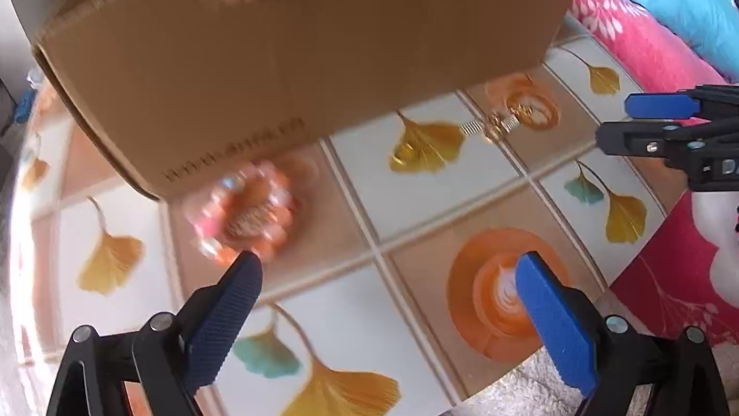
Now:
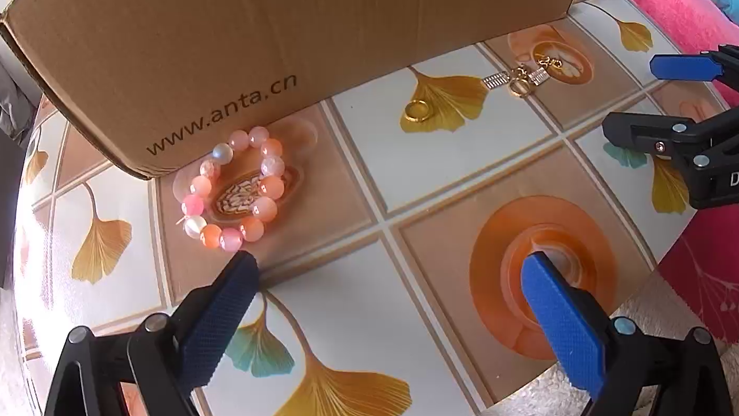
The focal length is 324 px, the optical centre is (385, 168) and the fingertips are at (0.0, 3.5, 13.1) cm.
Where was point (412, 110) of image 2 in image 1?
[399, 152]
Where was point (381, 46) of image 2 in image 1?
[377, 95]
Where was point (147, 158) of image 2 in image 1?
[164, 184]
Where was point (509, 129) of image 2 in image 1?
[482, 172]
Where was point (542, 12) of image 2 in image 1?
[520, 59]
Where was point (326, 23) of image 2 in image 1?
[334, 77]
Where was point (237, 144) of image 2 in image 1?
[247, 175]
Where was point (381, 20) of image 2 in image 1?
[381, 74]
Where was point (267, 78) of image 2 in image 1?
[278, 120]
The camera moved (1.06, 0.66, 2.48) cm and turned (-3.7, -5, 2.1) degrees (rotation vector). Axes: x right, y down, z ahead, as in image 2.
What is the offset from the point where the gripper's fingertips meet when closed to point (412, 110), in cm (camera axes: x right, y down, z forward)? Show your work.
Match in image 1: (399, 152)
Lens distortion: small
Corrected for the turn = (399, 152) rotated by (3.7, 5, -2.1) degrees = (427, 130)
Parallax in y = 130 - 110 = 20 px
Pixels from centre = 130 - 168 = -38 px
Depth = (focal length × move down - pixels from centre × move ahead) / parallax = (324 × 0.66 - (-38) × 2.48) / 20 = (213.84 - (-94.24)) / 20 = 308.08 / 20 = 15.4 cm
Right of the camera = (x - centre x) × depth / focal length = (412 - 385) × 15.4 / 324 = 1.3 cm
Down from the camera = (y - centre y) × depth / focal length = (110 - 168) × 15.4 / 324 = -2.8 cm
Offset = (right, down, depth) - fingertips = (1.3, -2.8, 15.4) - (0.0, 3.5, 13.1) = (1.3, -6.3, 2.3) cm
Between the fingers? no
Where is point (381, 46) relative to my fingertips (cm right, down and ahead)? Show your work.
Match in image 1: (377, 95)
Lens distortion: too large to triangulate
Depth by eye ≈ 14.5 cm
Right of the camera ≈ -0.2 cm
Down from the camera ≈ -5.8 cm
Offset = (right, down, depth) - fingertips = (-0.2, -5.8, 14.5) - (0.0, 3.5, 13.1) = (-0.2, -9.3, 1.4) cm
Between the fingers? no
